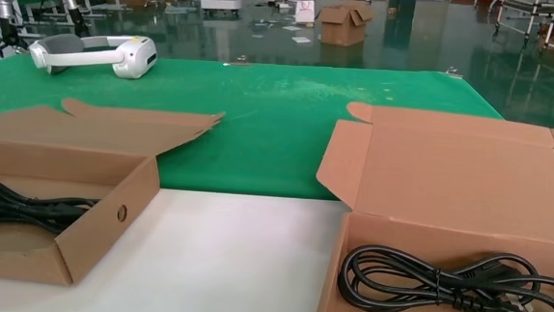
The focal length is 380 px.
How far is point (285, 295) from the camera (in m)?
0.35
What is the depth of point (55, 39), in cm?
90.1
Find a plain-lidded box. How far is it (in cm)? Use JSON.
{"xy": [344, 21], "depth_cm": 446.2}
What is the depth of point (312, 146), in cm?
61.0
